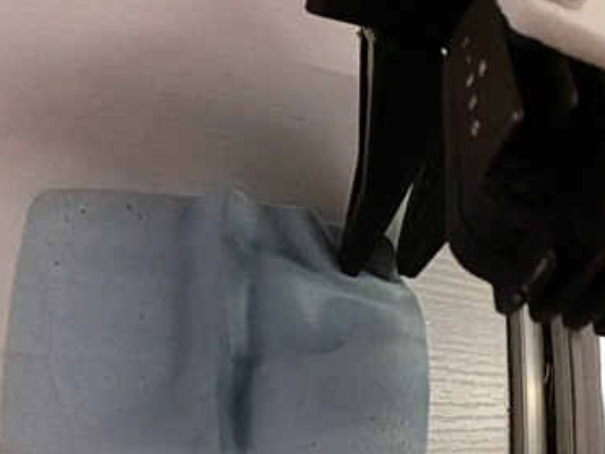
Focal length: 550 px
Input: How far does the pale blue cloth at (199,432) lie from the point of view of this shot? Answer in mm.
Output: 150mm
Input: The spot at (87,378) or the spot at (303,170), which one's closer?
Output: The spot at (87,378)
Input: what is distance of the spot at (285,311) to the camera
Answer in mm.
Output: 167mm
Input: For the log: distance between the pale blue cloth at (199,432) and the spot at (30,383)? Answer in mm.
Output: 53mm
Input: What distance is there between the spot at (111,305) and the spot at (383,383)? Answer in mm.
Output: 84mm
